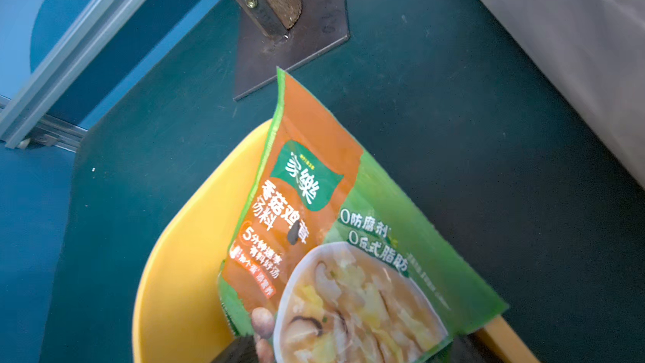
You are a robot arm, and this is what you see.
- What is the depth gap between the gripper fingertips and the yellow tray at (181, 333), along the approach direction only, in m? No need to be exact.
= 0.06
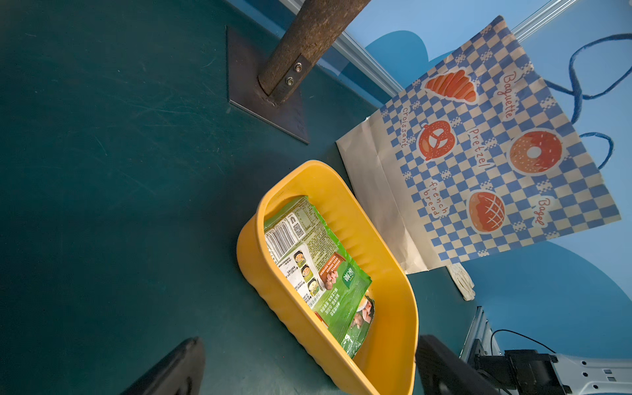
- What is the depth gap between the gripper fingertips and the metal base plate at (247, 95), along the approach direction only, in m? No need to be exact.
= 0.26
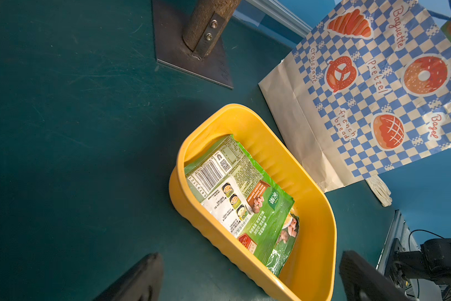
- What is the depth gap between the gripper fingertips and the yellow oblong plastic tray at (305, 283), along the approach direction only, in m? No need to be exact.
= 0.08
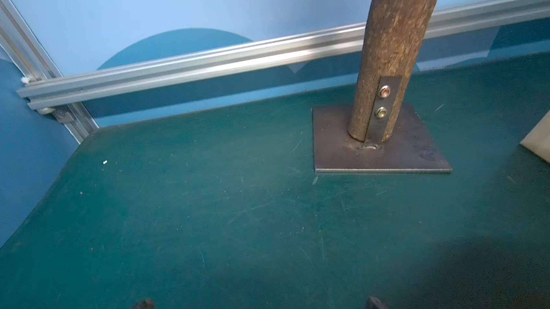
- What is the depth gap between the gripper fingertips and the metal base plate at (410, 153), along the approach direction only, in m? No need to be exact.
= 0.17
